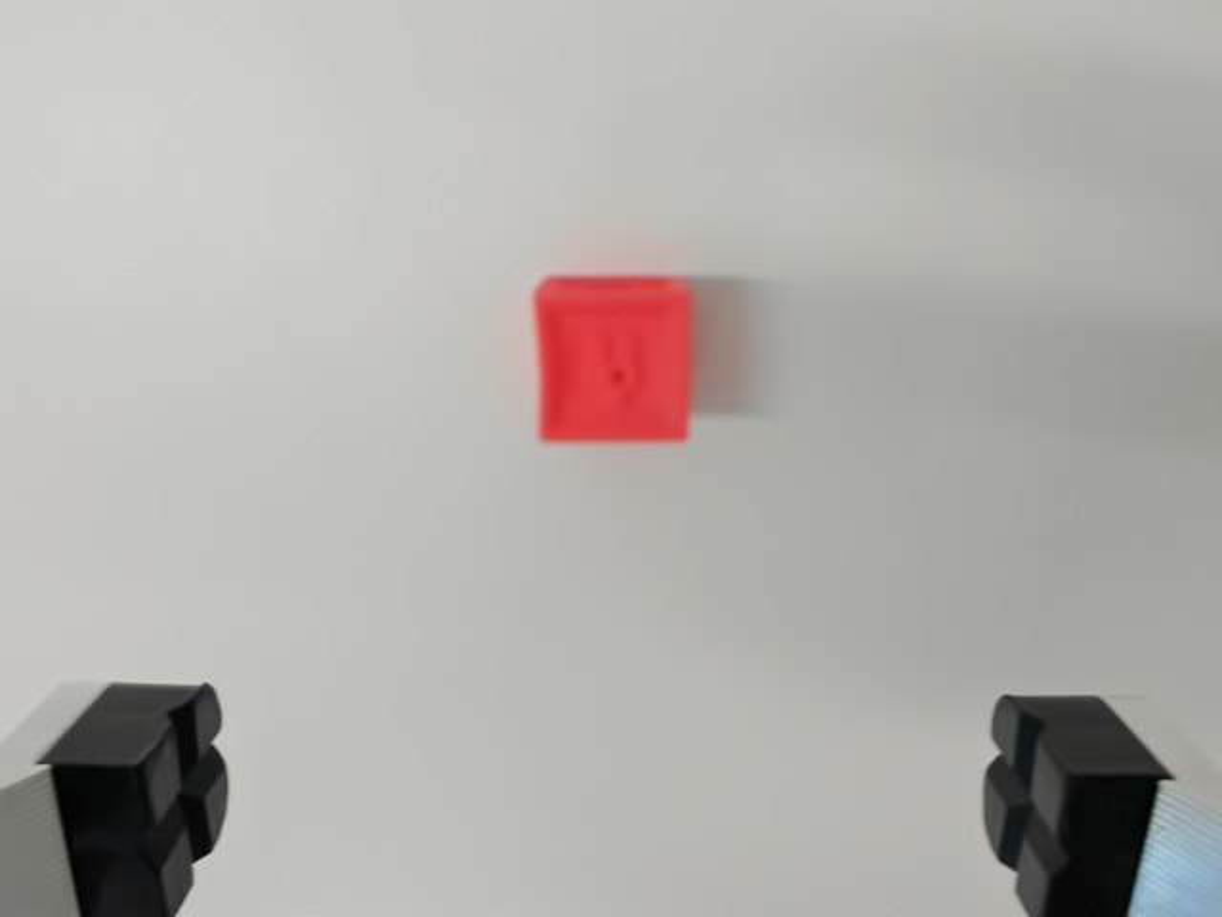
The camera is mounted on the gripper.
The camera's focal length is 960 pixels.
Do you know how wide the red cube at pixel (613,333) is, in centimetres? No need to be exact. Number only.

5

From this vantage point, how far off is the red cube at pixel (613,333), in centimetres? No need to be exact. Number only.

33

